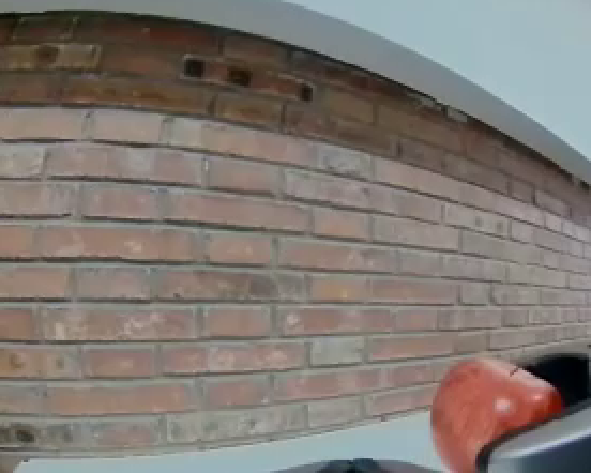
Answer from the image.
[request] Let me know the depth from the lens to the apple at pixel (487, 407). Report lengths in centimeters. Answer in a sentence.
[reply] The distance between the lens and the apple at pixel (487, 407) is 12.3 cm.
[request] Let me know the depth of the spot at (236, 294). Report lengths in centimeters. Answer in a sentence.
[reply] The distance between the lens and the spot at (236, 294) is 51.7 cm.
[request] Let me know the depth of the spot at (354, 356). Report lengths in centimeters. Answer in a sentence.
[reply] The distance between the lens and the spot at (354, 356) is 56.8 cm.
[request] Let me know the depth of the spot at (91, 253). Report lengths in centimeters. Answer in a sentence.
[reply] The distance between the lens and the spot at (91, 253) is 45.8 cm.
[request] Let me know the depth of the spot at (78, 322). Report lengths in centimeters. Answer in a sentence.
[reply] The distance between the lens and the spot at (78, 322) is 43.9 cm.
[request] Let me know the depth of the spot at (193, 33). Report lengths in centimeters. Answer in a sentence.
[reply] The distance between the lens and the spot at (193, 33) is 53.7 cm.
